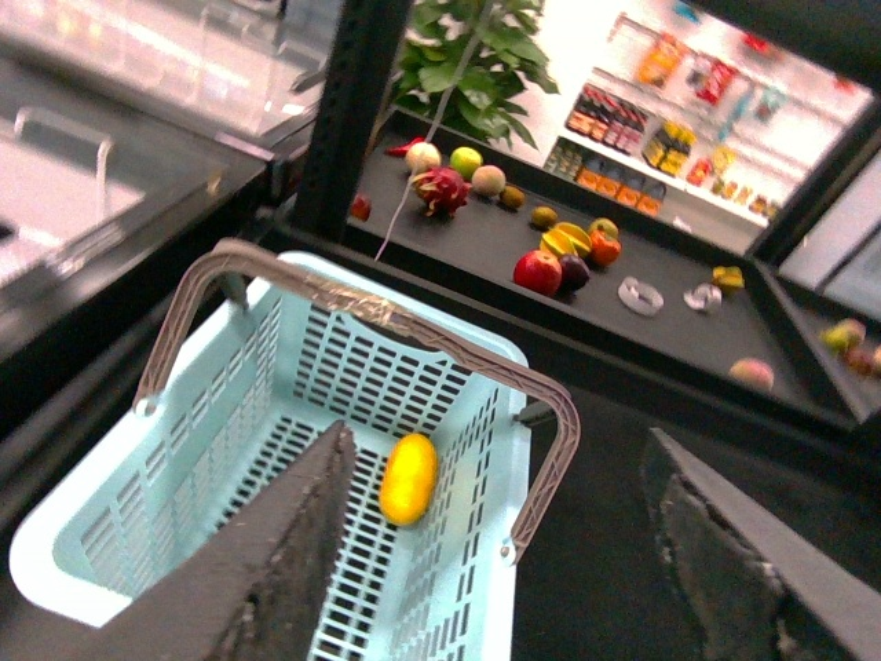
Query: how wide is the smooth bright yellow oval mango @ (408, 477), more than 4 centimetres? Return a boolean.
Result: true
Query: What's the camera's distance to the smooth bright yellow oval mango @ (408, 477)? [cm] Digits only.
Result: 59.4
